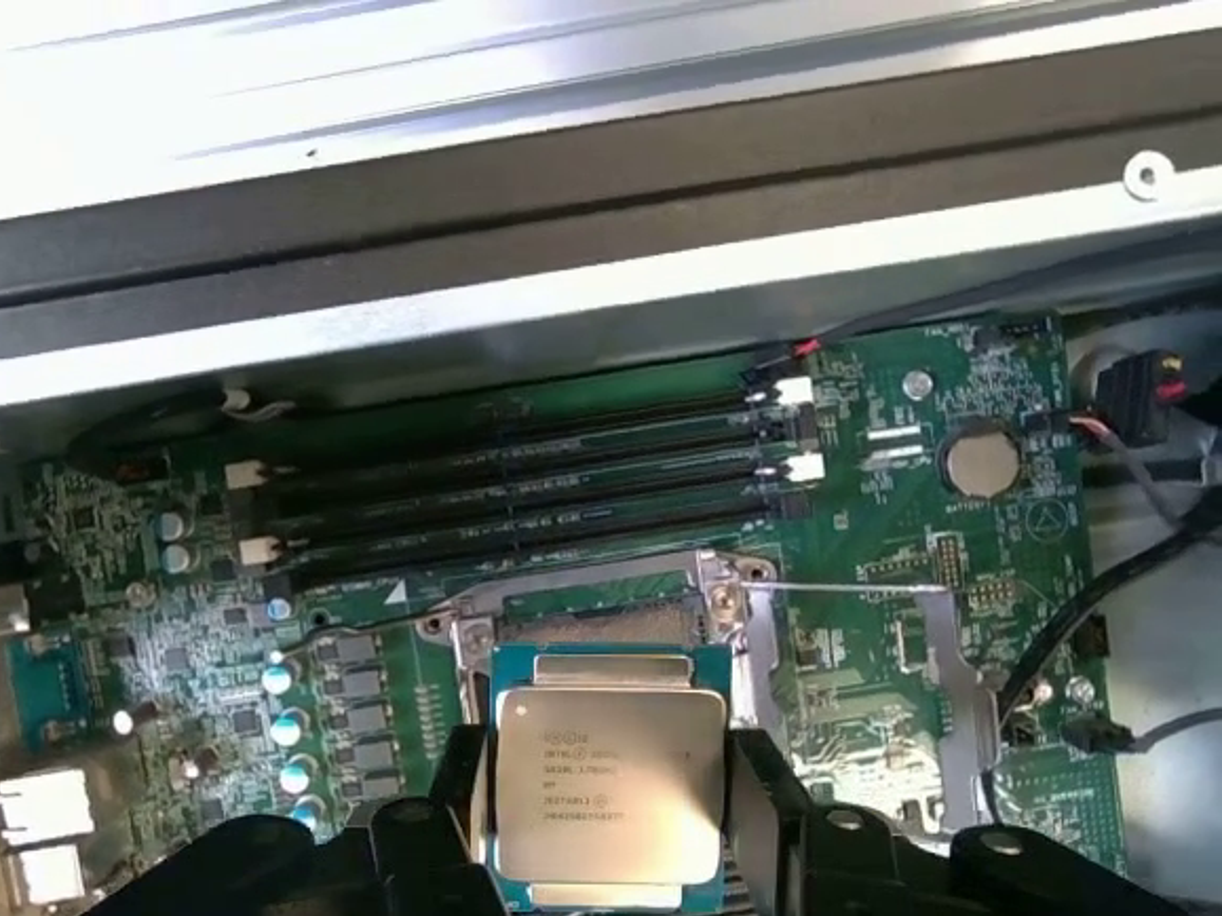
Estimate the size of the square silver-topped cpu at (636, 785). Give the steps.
Real size ≈ 3.8 cm
Edges: (494, 785), (722, 785)
Size in the image = 722 − 494 = 228 px
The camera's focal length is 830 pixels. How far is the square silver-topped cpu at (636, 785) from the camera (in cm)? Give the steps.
Depth = focal length × real size ÷ size in the image = 830 × 3.8 ÷ 228 = 13.8 cm
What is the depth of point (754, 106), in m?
0.082
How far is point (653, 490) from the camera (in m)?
0.235
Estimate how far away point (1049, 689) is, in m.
0.229
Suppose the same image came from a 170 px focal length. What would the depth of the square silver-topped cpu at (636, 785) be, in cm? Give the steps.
Depth = focal length × real size ÷ size in the image = 170 × 3.8 ÷ 228 = 2.8 cm
